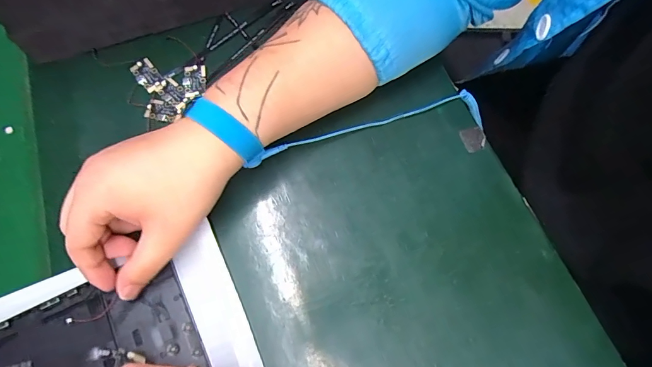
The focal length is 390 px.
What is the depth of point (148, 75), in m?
0.388
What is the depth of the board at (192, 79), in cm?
38.9
